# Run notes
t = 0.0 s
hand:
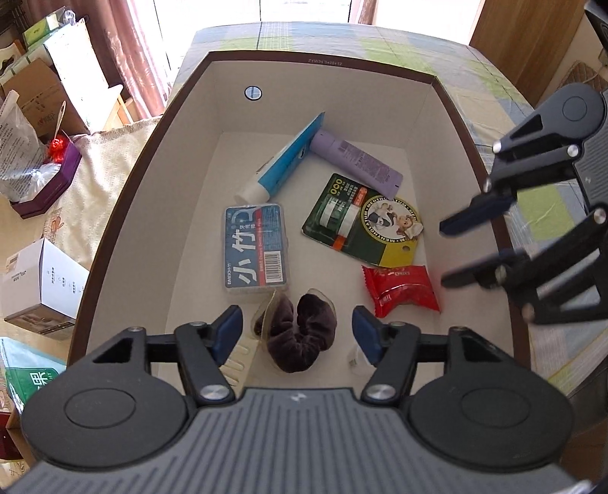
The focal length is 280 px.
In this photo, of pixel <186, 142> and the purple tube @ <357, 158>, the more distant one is the purple tube @ <357, 158>.
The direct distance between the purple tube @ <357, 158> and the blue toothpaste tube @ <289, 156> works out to 7.7 centimeters.
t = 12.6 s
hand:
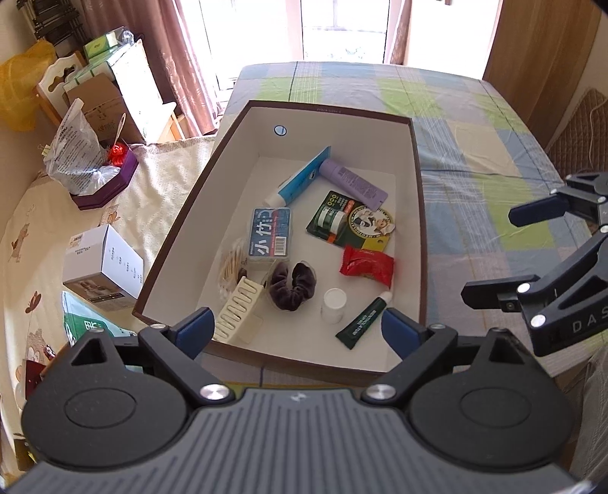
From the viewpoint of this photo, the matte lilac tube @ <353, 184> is 41.8 centimeters away.
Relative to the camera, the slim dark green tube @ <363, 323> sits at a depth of 31.2 centimeters.
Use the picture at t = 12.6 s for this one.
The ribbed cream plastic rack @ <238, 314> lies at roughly 29.3 centimeters from the camera.
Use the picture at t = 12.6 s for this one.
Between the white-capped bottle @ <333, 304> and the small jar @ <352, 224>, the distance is 14.8 centimeters.
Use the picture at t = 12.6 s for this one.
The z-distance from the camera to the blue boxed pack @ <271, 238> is 35.8 centimeters.
